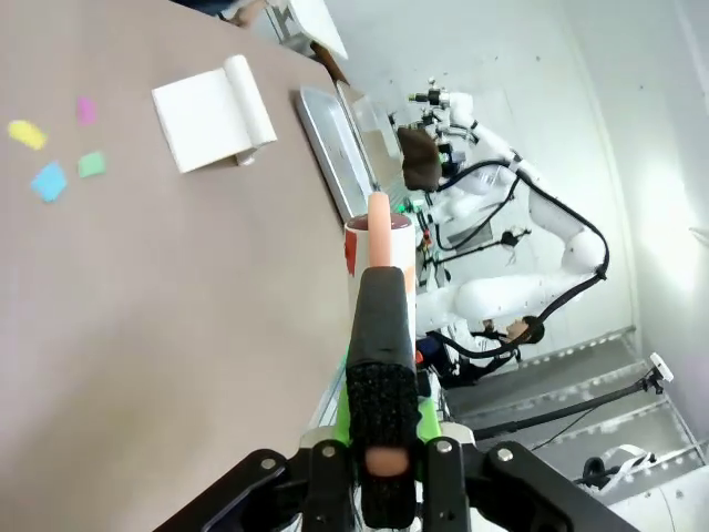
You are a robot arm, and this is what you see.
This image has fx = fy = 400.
**Say whether pixel x=491, y=166 is located less than 90 in from the camera that shot this. (Y/N)**
Y.

**Please give distance of pixel x=639, y=429 from pixel x=482, y=75. Report lengths in inches.**
Pixel x=482, y=75 lies at a distance from pixel x=639, y=429 of about 138.6 in.

**At what distance from the camera does pixel x=447, y=213 appear, in inches?**
From the look of it, pixel x=447, y=213 is 87.8 in from the camera.

**which one is more distant pixel x=639, y=429 or pixel x=482, y=75**
From the camera's viewpoint, the farther of pixel x=639, y=429 and pixel x=482, y=75 is pixel x=482, y=75.

**How far is pixel x=185, y=170 from me, looking through this camera, in inches?**
In camera coordinates, pixel x=185, y=170 has a depth of 15.5 in.

**Is it pixel x=31, y=257 or pixel x=443, y=320 that's closer to the camera?**
Comparing how far pixel x=31, y=257 and pixel x=443, y=320 are from the camera, the nearer is pixel x=31, y=257.

